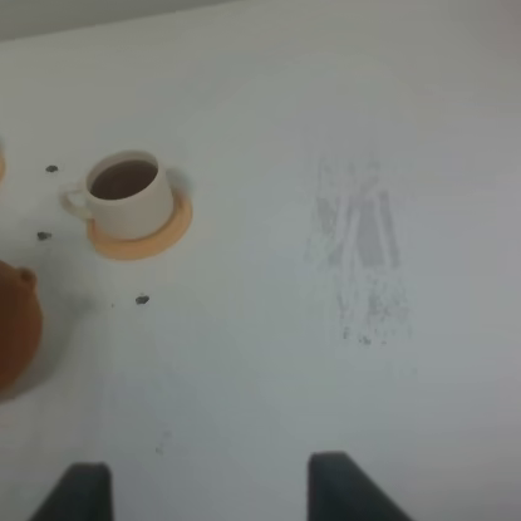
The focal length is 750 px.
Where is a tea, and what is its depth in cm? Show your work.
Location: (126, 180)
Edge pixels: (91, 193), (156, 166)
Size in the image = sqrt((156 - 91)**2 + (193 - 166)**2) = 70 px
Real size ~ 4.7 cm
Distance from the camera = focal length * real size / size in the image = 750 * 4.7 / 70 = 50.4 cm
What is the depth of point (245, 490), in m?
0.380
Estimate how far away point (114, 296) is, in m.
0.485
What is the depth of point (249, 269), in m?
0.476
